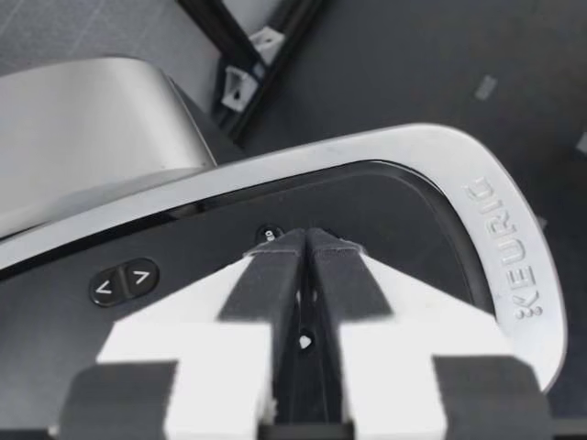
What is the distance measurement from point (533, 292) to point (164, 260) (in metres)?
0.110

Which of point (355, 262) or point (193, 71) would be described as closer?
point (355, 262)

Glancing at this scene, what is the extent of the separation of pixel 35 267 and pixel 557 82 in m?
0.406

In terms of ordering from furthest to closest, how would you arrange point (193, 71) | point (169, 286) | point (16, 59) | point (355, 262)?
1. point (193, 71)
2. point (16, 59)
3. point (169, 286)
4. point (355, 262)

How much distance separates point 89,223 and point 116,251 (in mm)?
14

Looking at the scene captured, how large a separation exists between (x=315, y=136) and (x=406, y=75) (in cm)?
9.0

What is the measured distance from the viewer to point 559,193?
0.442 meters

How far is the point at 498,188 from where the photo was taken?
0.590 feet

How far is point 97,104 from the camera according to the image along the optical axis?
0.214 m

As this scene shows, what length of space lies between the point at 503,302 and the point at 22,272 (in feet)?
0.481

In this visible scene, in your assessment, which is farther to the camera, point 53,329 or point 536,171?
point 536,171

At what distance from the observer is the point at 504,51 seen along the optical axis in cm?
46.6

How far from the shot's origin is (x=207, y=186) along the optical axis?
18.2 cm

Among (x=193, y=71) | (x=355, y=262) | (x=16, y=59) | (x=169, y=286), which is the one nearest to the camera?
(x=355, y=262)

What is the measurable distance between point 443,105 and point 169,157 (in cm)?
31.3

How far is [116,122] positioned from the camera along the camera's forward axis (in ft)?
0.694

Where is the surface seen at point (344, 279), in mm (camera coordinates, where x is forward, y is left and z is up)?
(87, -5, -9)

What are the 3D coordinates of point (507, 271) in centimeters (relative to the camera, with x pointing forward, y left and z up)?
(17.4, -5.8, -1.6)

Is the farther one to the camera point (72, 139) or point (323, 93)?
point (323, 93)

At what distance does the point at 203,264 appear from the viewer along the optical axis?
176mm

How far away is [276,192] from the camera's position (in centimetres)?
18.1

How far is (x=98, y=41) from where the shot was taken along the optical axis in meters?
0.334

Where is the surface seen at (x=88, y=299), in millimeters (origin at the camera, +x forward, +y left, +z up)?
(176, 67, -25)
